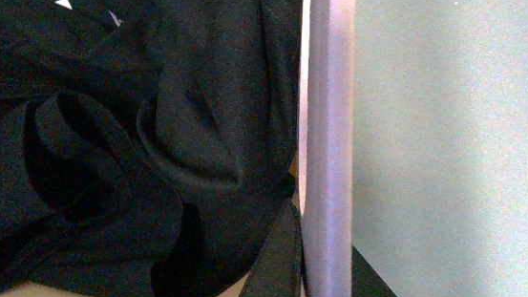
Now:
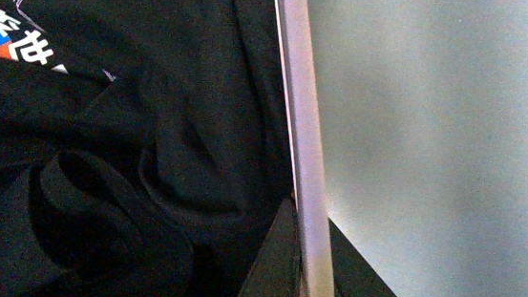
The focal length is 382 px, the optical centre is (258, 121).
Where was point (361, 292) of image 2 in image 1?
on the gripper
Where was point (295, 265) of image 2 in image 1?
on the gripper
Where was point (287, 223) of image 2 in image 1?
on the gripper
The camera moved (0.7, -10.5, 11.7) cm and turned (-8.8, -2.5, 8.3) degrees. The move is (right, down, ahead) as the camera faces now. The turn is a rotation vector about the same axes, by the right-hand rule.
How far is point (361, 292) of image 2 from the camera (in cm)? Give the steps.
Same point in image 1: it moves with the camera, so can't triangulate
Depth ~ 6.8 cm
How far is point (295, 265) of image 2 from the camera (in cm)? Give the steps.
Same point in image 1: it moves with the camera, so can't triangulate
Depth ~ 7.4 cm
